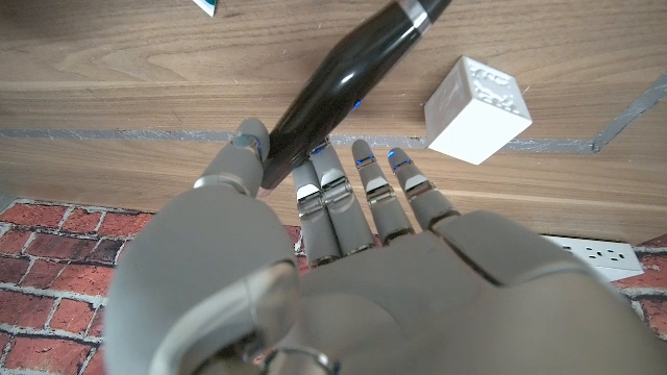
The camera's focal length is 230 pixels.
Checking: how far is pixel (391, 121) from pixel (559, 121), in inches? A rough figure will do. about 6 inches
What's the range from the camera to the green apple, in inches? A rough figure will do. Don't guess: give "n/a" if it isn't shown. n/a
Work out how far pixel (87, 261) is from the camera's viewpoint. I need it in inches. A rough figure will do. about 22 inches
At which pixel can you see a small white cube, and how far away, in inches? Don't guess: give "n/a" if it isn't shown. (479, 96), 7 inches
